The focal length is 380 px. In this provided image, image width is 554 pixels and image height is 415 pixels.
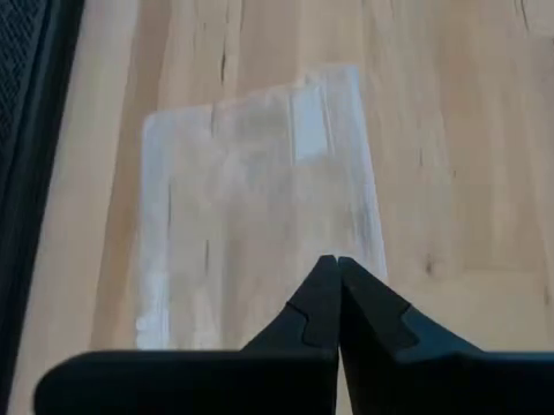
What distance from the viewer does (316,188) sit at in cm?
22.3

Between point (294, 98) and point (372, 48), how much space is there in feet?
0.194

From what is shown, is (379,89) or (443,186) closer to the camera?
(443,186)

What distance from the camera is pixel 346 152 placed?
0.223 m

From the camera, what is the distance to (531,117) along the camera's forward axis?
199 mm

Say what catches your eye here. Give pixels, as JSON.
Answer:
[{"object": "clear plastic bag", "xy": [257, 197]}]

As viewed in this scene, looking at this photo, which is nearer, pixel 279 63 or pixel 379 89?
pixel 379 89

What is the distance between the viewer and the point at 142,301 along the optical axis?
236 mm

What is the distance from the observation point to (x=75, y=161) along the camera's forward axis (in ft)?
0.919

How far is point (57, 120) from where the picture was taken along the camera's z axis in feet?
0.956

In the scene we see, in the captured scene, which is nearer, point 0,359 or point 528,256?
point 528,256

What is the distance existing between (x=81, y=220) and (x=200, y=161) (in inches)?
3.66

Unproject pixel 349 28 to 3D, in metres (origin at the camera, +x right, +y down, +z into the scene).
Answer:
(0.048, -0.120, 0.246)

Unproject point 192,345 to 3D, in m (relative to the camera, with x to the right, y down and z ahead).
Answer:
(-0.049, 0.080, 0.219)

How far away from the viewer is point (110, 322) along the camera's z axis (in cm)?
23.8

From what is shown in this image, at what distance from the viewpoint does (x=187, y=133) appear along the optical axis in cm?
26.0

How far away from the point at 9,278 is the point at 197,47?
7.89 inches

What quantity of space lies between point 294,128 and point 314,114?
0.60 inches
